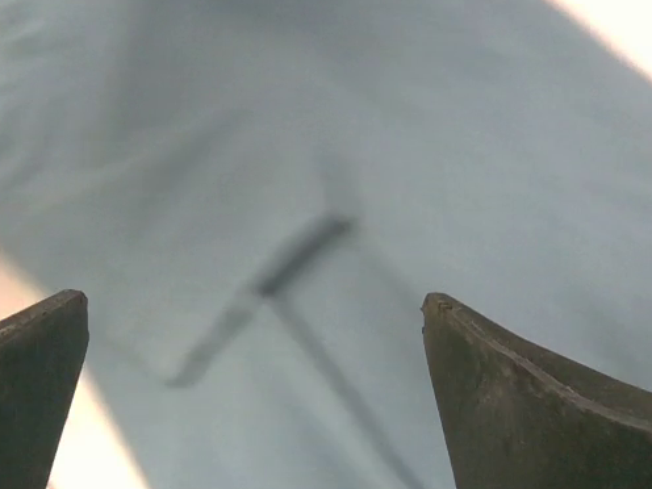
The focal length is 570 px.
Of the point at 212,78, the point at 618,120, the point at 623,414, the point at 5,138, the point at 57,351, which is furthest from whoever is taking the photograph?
the point at 5,138

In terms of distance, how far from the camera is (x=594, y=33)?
236mm

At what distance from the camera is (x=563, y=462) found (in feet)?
0.26

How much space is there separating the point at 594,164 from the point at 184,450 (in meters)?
0.21

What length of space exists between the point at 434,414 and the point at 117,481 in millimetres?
155

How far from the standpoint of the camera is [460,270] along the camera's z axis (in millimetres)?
237

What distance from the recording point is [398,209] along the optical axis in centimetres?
24.8

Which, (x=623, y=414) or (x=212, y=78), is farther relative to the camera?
(x=212, y=78)

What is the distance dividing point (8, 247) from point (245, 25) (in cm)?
18.2

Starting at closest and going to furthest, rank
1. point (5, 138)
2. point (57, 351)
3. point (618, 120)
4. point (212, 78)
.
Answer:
point (57, 351) < point (618, 120) < point (212, 78) < point (5, 138)

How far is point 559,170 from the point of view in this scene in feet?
0.76

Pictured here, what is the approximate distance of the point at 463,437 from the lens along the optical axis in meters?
0.12

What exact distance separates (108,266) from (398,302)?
15.1cm

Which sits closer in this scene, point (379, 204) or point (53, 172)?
point (379, 204)

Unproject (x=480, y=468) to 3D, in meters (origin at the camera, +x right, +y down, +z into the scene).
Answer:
(0.029, 0.042, 0.111)

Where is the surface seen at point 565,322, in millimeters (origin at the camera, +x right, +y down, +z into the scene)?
(89, 29, 223)

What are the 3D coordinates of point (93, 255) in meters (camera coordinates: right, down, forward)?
(-0.123, 0.006, 0.292)

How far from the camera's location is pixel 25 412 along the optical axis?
0.11 meters

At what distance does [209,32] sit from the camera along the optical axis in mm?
291

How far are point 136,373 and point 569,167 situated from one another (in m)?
0.21

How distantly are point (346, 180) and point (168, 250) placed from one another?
95 millimetres

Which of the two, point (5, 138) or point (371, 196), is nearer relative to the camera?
point (371, 196)

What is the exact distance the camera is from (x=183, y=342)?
267 millimetres
